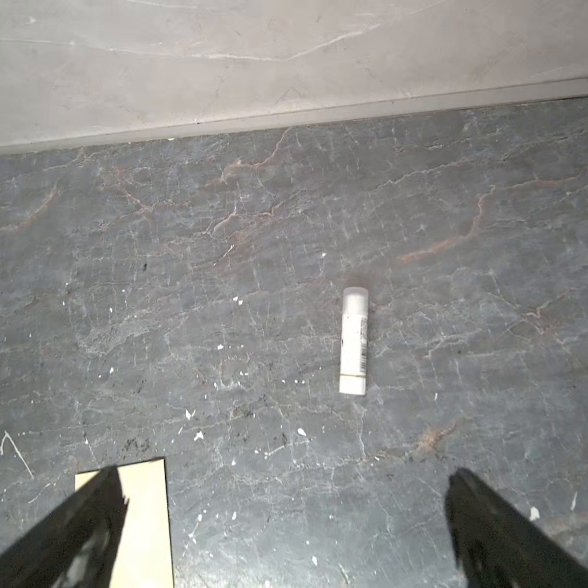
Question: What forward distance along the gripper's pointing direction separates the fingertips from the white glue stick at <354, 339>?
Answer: 21.7 centimetres

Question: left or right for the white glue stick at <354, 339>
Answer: Right

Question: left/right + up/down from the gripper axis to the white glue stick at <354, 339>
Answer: Right by 7.1 centimetres; down by 10.1 centimetres

